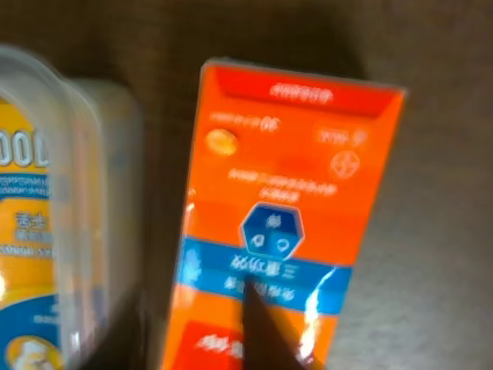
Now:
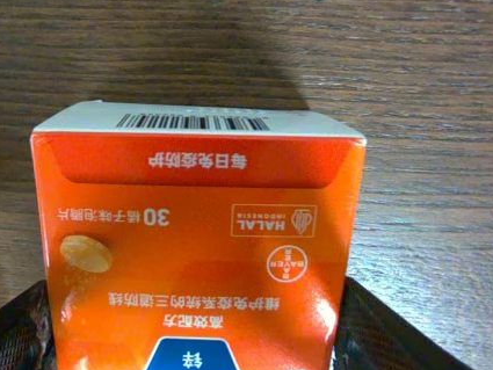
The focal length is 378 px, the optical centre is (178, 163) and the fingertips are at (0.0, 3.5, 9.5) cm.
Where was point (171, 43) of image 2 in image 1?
[283, 26]
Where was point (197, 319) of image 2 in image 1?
[282, 192]
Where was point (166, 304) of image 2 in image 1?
[264, 180]
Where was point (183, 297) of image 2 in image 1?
[276, 177]
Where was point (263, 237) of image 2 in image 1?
[333, 144]
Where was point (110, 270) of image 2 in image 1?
[235, 154]
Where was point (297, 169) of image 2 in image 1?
[360, 105]
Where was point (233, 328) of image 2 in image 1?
[304, 202]
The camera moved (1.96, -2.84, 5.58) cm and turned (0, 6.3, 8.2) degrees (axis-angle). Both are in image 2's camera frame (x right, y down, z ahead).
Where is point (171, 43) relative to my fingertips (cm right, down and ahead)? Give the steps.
In image 1: (283, 26)
Lens distortion: small
With the camera's turn undone = (283, 26) rotated by (0, -6.3, -8.2) degrees = (220, 19)
Shift in x = 220 - 171 = 49 px
Pixels from centre = 220 - 178 = 42 px
Depth = (focal length * move right - pixels from centre * move ahead) / shift = (378 * 1.96 - 42 * 5.58) / 49 = (740.88 - 234.36) / 49 = 506.52 / 49 = 10.3 cm
Right of the camera = (x - centre x) * depth / focal length = (171 - 178) * 10.3 / 378 = -0.2 cm
Down from the camera = (y - centre y) * depth / focal length = (43 - 163) * 10.3 / 378 = -3.3 cm
From the fingertips = (right, down, depth) - fingertips = (-0.2, -3.3, 10.3) - (0.0, 3.5, 9.5) = (-0.2, -6.8, 0.8) cm
Between the fingers? no
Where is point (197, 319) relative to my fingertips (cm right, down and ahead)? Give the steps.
In image 1: (282, 192)
Lens distortion: small
With the camera's turn undone = (282, 192) rotated by (0, -6.3, -8.2) degrees = (242, 179)
Shift in y = 179 - 319 = -140 px
Pixels from centre = 179 - 163 = 16 px
Depth = (focal length * move down - pixels from centre * move ahead) / shift = (378 * (-2.84) - 16 * 5.58) / (-140) = (-1073.52 - 89.28) / (-140) = -1162.8 / (-140) = 8.3 cm
Right of the camera = (x - centre x) * depth / focal length = (197 - 178) * 8.3 / 378 = 0.4 cm
Down from the camera = (y - centre y) * depth / focal length = (319 - 163) * 8.3 / 378 = 3.4 cm
From the fingertips = (right, down, depth) - fingertips = (0.4, 3.4, 8.3) - (0.0, 3.5, 9.5) = (0.4, -0.1, -1.2) cm
Between the fingers? yes
